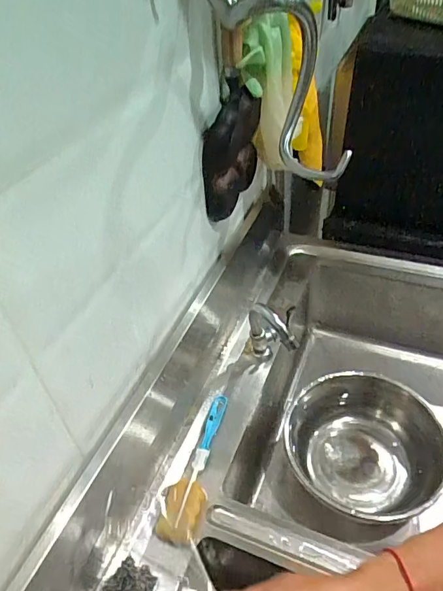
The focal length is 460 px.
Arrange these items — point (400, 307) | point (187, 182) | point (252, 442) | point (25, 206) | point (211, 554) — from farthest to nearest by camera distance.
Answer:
point (400, 307)
point (252, 442)
point (187, 182)
point (211, 554)
point (25, 206)

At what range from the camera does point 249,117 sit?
2.352ft

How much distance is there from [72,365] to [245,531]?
11.95 inches

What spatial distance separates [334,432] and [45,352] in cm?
62.6

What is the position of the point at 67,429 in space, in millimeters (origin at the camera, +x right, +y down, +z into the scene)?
(-163, 142, 481)

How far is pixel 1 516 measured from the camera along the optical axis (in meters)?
0.42

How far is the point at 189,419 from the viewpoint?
66.5 cm

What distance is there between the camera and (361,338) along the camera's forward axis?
41.11 inches

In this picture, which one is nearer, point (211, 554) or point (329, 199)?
point (211, 554)

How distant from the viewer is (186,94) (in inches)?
21.95

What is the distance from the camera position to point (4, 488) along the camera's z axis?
0.42 m

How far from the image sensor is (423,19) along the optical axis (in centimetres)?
77.2

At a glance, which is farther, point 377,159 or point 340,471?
point 377,159

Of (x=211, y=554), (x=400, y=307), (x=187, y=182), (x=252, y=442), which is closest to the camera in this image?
(x=211, y=554)

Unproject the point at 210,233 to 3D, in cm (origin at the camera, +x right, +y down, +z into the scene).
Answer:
(-1.7, -10.0, 73.8)

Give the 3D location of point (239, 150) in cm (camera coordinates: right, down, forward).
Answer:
(2.9, -23.4, 73.3)

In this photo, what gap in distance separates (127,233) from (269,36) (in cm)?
35.5

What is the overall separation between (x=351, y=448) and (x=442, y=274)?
0.37 metres

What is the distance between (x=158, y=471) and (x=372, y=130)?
704 mm

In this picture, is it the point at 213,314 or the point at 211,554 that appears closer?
the point at 211,554

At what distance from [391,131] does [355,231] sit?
24.6 centimetres

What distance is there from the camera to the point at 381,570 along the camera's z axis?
0.32 meters

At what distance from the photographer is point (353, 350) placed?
101.7 cm
